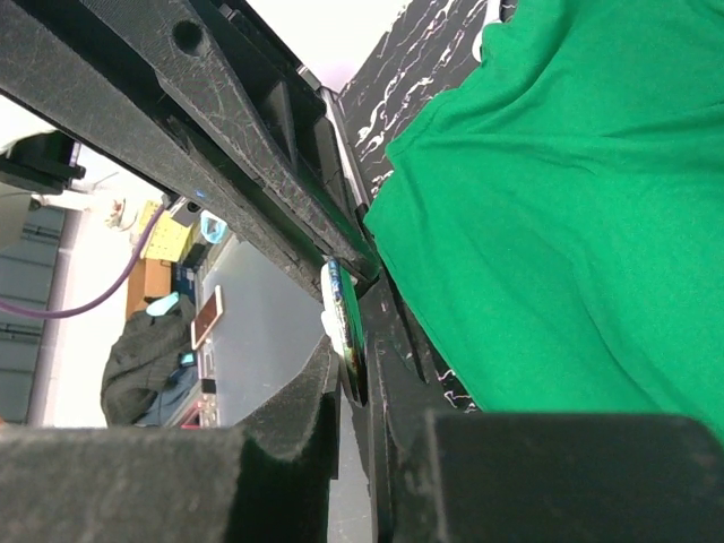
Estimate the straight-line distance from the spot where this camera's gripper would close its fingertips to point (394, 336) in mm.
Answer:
425

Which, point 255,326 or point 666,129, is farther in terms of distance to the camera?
point 255,326

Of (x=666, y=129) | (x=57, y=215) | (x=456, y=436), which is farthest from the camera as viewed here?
(x=57, y=215)

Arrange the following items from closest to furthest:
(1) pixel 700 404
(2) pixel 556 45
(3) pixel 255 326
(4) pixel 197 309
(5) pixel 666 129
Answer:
(1) pixel 700 404, (5) pixel 666 129, (2) pixel 556 45, (3) pixel 255 326, (4) pixel 197 309

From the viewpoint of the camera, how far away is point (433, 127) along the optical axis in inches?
22.32

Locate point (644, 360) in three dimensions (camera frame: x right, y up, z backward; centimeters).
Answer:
(19.7, -6.2, -33.8)

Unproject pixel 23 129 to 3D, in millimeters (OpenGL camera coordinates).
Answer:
(-257, 108, -370)

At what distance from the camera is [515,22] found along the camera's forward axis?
494 millimetres

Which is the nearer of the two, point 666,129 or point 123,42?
point 123,42

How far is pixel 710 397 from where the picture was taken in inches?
11.92

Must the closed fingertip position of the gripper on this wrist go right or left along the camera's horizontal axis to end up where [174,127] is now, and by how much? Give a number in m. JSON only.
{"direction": "left", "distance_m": 0.053}

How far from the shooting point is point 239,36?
0.518 ft

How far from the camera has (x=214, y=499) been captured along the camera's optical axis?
0.031 meters

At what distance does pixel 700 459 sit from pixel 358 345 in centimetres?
9.7

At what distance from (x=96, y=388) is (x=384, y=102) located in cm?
212.3

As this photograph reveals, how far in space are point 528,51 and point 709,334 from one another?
0.984 feet

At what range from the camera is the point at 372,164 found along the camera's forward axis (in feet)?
2.212

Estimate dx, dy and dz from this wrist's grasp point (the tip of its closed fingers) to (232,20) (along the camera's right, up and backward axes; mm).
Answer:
(-41, 103, -12)

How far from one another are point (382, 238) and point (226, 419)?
48.5 centimetres

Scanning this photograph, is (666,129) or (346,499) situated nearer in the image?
(666,129)

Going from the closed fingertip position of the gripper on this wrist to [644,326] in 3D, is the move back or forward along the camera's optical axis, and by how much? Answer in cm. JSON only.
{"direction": "forward", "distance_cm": 19.5}

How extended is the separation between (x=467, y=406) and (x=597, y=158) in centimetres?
24.4

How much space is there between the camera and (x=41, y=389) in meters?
2.117

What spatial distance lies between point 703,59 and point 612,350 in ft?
0.716

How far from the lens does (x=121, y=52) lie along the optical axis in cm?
14.2

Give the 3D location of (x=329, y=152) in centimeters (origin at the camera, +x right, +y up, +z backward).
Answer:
(-1.2, 4.3, -17.7)

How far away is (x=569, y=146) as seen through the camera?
413 millimetres
